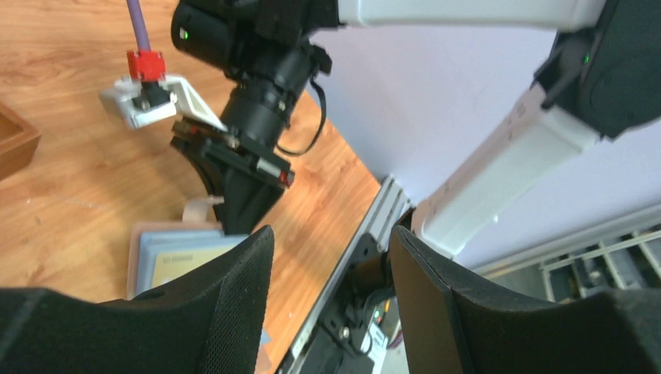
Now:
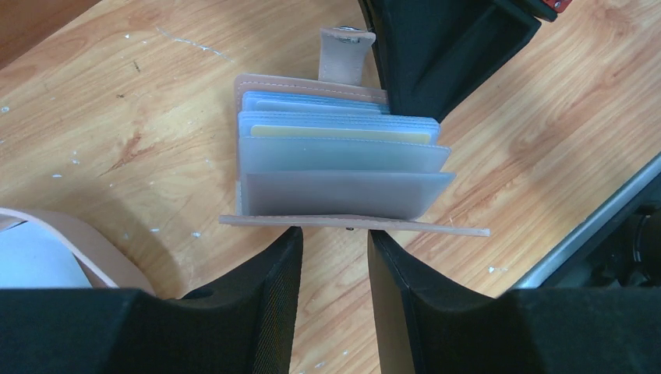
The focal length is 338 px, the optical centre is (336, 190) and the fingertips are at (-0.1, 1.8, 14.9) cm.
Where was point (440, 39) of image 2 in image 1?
[246, 194]
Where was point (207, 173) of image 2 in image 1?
[102, 285]
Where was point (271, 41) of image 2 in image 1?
[135, 199]
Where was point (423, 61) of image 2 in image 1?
[239, 204]
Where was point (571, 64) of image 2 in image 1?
[302, 199]
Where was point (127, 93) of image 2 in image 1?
[30, 239]
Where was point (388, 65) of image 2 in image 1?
[224, 207]
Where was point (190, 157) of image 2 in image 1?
[87, 278]
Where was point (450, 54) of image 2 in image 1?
[250, 199]
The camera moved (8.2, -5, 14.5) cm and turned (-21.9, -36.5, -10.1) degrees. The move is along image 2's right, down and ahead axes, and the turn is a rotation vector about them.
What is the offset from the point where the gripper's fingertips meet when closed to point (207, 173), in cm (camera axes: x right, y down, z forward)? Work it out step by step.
In image 1: (102, 285)
Lens distortion: small
With the camera's turn undone = (102, 285) rotated by (21.9, 36.5, 10.1) degrees = (349, 128)
Disparity in x = 349 - 207 = 142 px
Pixels from centre = 349 - 336 = 13 px
Depth = (focal length * move right - pixels from centre * move ahead) / disparity = (338 * 8.2 - 13 * 14.5) / 142 = (2771.6 - 188.5) / 142 = 2583.1 / 142 = 18.2 cm
Right of the camera = (x - centre x) * depth / focal length = (207 - 336) * 18.2 / 338 = -6.9 cm
Down from the camera = (y - centre y) * depth / focal length = (173 - 190) * 18.2 / 338 = -0.9 cm
Offset = (right, down, depth) - fingertips = (-6.9, -0.9, 18.2) - (-0.1, 1.8, 14.9) = (-6.8, -2.7, 3.3) cm
Between the fingers? no
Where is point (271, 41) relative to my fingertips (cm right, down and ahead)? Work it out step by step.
In image 1: (135, 199)
Lens distortion: small
With the camera's turn undone = (135, 199) rotated by (21.9, 36.5, 10.1) degrees = (379, 54)
Disparity in x = 379 - 271 = 108 px
Pixels from centre = 379 - 336 = 43 px
Depth = (focal length * move right - pixels from centre * move ahead) / disparity = (338 * 8.2 - 43 * 14.5) / 108 = (2771.6 - 623.5) / 108 = 2148.1 / 108 = 19.9 cm
Right of the camera = (x - centre x) * depth / focal length = (271 - 336) * 19.9 / 338 = -3.8 cm
Down from the camera = (y - centre y) * depth / focal length = (41 - 190) * 19.9 / 338 = -8.8 cm
Offset = (right, down, depth) - fingertips = (-3.8, -8.8, 19.9) - (-0.1, 1.8, 14.9) = (-3.7, -10.6, 5.0) cm
Between the fingers? no
